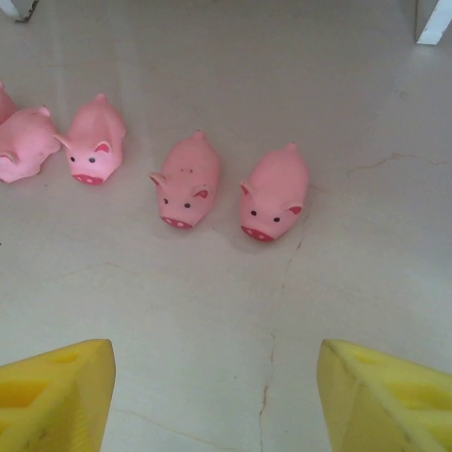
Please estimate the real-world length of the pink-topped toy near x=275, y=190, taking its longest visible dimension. 4.6cm.
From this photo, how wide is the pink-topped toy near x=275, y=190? 3.2cm.
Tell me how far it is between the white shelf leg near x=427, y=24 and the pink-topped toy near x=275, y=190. 14.4cm.
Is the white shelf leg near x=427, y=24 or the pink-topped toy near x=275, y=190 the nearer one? The pink-topped toy.
